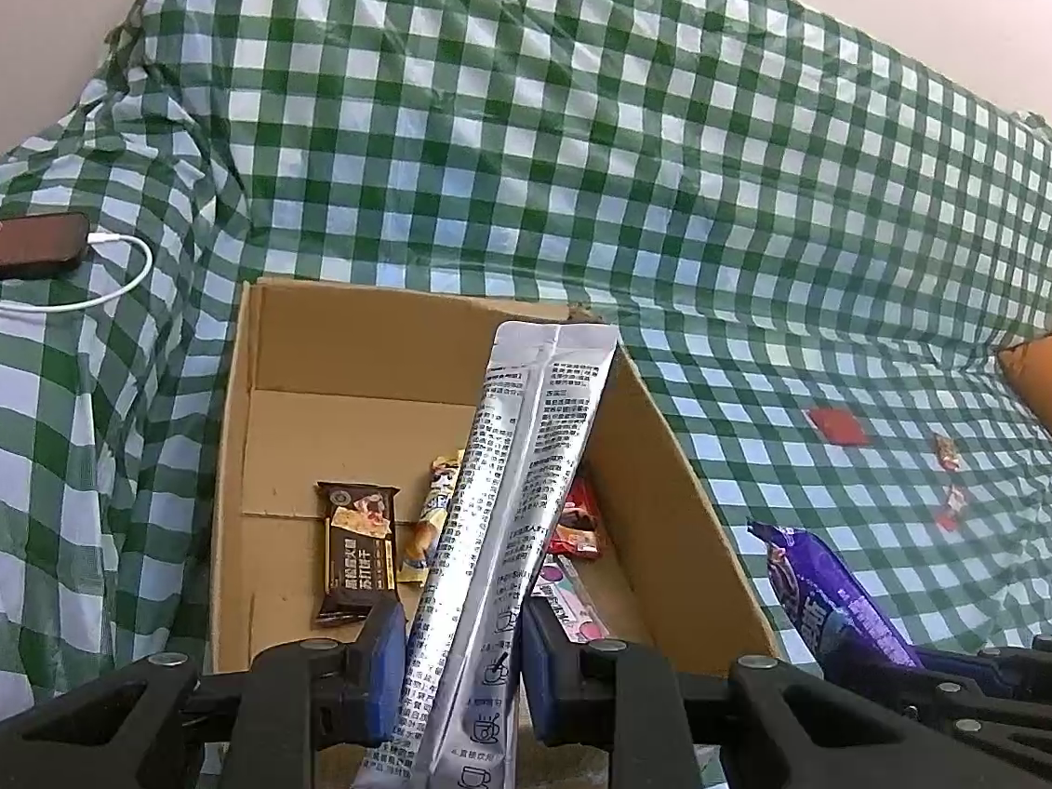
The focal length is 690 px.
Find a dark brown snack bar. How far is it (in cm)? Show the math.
Pixel: (356, 510)
Endpoints: (324, 553), (395, 554)
Size in pixels = sqrt((395 - 324)^2 + (554 - 553)^2) = 71 px
Real size: about 4.4 cm
Depth = focal length * real size / size in pixels = 690 * 4.4 / 71 = 42.8 cm
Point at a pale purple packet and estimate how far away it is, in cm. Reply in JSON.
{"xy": [821, 597], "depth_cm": 20.3}
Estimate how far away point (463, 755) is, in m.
0.122
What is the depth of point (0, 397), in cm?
31.3
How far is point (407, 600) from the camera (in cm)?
42.3
